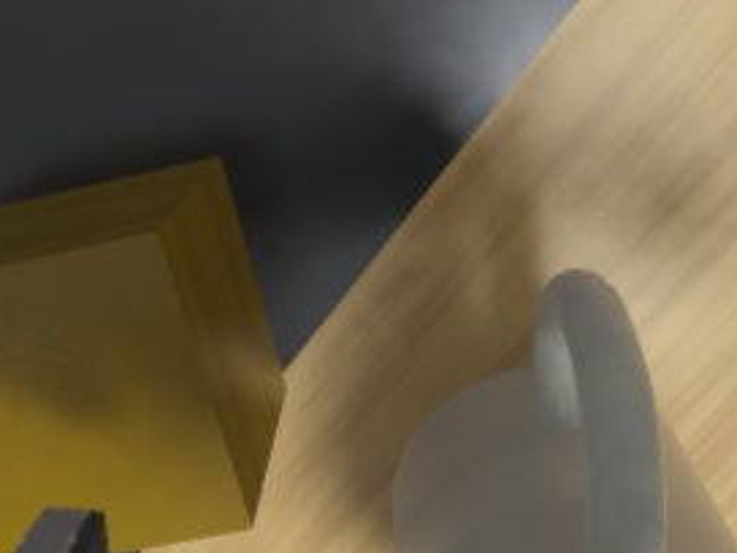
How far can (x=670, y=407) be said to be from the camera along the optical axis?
0.20m

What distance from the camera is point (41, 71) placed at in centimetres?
17.8

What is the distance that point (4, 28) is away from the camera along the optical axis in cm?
17.6

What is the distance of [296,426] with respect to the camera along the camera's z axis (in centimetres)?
20.2

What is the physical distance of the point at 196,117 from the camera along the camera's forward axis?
18.0cm

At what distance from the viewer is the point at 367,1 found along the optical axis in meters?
0.17

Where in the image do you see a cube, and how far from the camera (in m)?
(77,367), 0.141 m
